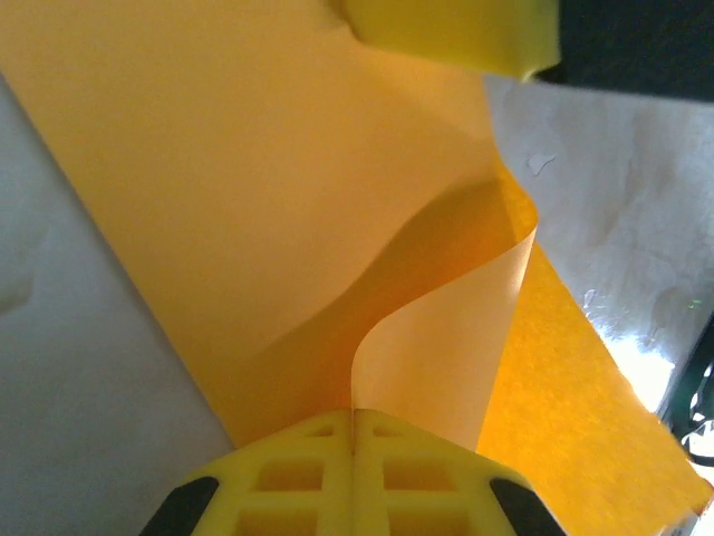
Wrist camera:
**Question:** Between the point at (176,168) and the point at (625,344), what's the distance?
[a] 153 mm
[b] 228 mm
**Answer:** [b] 228 mm

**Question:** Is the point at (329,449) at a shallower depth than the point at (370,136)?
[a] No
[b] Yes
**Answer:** [b] Yes

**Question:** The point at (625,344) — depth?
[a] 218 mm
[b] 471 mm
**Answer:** [a] 218 mm

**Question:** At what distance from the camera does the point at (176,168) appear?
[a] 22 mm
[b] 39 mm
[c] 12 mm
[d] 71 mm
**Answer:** [d] 71 mm

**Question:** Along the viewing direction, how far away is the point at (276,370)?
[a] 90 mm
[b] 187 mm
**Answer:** [a] 90 mm

